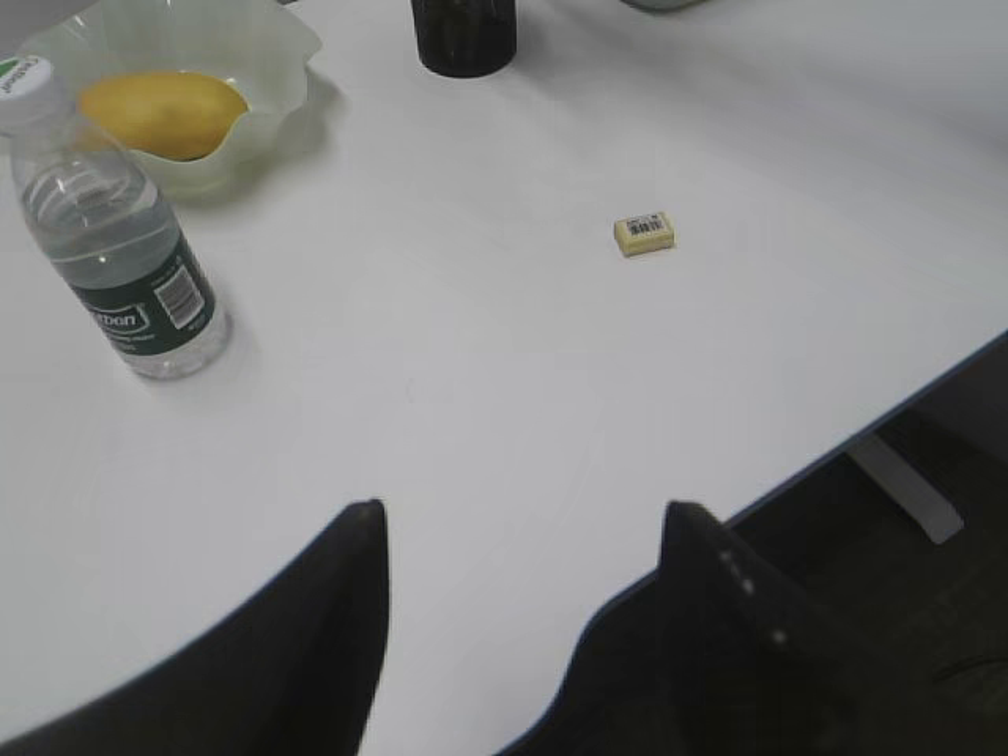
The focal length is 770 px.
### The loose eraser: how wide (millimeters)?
24

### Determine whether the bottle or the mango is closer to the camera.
bottle

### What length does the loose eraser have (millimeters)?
35

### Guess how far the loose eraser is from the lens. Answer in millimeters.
466

